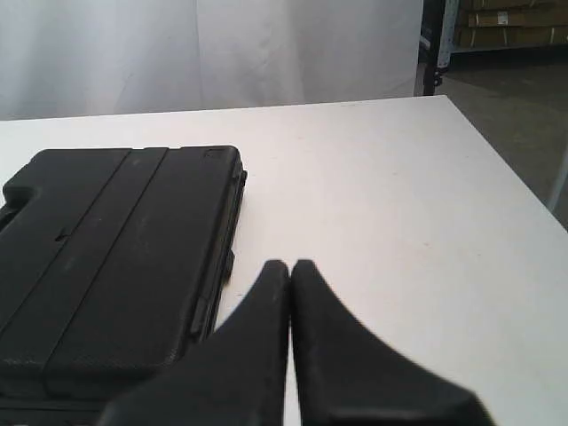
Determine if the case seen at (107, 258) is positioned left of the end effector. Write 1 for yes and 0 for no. 1
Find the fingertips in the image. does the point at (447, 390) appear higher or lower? The point at (447, 390) is lower in the image.
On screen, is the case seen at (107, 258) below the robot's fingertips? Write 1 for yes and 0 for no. 0.
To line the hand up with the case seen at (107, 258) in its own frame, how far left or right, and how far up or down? Shift 0.124 m to the left and 0.078 m down.
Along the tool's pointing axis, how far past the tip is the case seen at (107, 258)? 0.178 m along the approach axis.
